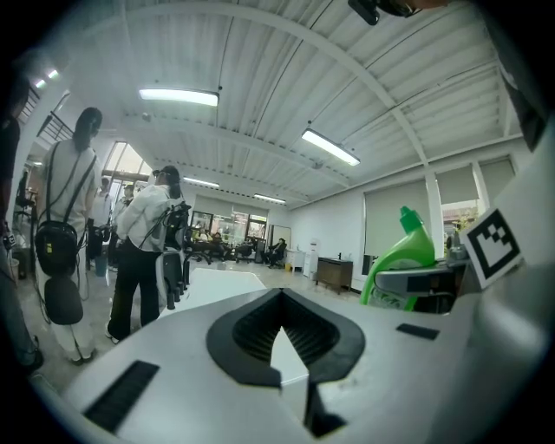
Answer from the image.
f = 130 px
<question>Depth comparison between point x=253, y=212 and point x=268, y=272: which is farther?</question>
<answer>point x=253, y=212</answer>
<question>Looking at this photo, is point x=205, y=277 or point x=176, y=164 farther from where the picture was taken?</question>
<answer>point x=176, y=164</answer>
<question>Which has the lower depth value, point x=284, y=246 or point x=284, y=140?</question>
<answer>point x=284, y=140</answer>
